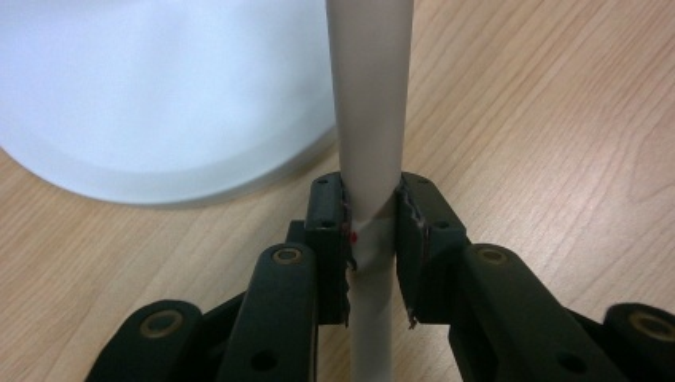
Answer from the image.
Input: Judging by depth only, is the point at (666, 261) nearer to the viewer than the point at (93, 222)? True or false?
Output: True.
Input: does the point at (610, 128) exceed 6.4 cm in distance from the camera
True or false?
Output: True.
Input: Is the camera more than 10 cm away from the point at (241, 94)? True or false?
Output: True.
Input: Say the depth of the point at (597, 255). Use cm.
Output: ~12.5 cm.
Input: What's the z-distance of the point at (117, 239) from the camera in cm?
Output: ~14.5 cm.
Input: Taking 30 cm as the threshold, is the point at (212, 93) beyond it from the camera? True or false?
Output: False.
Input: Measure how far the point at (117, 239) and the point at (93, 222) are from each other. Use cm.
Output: ~1.4 cm.
